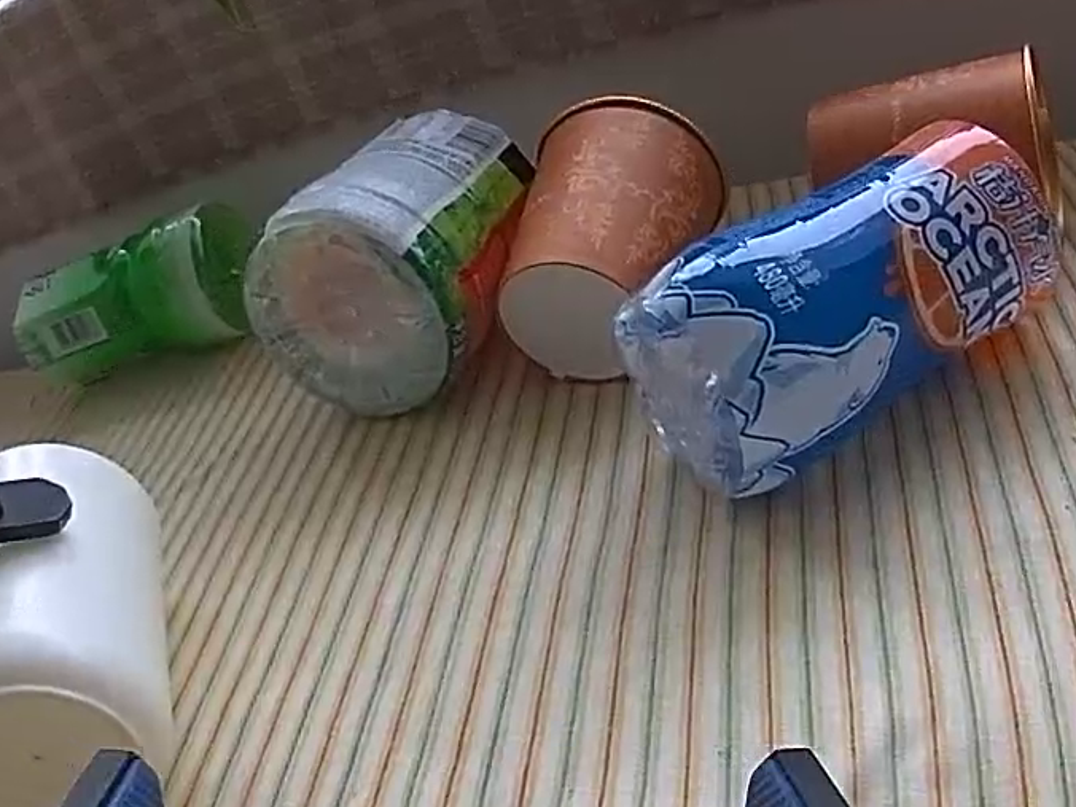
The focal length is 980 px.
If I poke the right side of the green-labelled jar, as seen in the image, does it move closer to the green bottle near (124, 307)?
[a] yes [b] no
[a] yes
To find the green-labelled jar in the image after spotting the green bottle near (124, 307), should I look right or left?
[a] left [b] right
[b] right
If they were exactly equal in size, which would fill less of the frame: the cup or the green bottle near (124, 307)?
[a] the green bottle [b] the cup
[a] the green bottle
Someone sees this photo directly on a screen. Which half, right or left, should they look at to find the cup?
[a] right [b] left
[b] left
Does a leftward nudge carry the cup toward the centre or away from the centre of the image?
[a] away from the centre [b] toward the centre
[a] away from the centre
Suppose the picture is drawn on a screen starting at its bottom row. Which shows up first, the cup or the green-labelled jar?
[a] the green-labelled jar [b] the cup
[b] the cup
